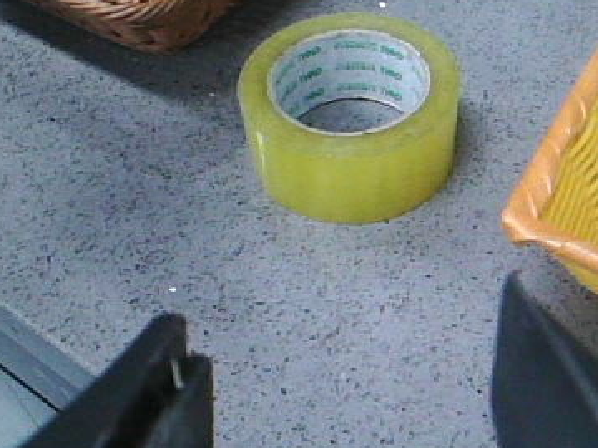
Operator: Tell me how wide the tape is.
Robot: Approximately 102 millimetres.
